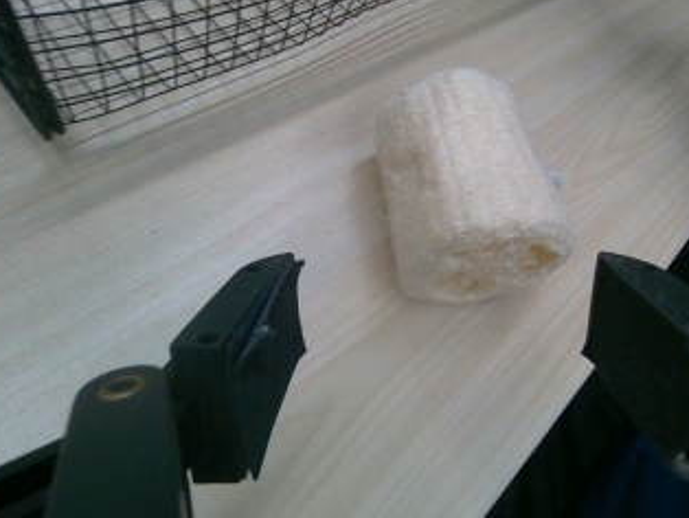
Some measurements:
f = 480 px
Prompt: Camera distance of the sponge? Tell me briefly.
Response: Roughly 6.0 inches from the viewpoint.

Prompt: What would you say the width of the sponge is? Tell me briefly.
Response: Maybe 2.4 inches.

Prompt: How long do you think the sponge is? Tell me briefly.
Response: 3.6 inches end to end.

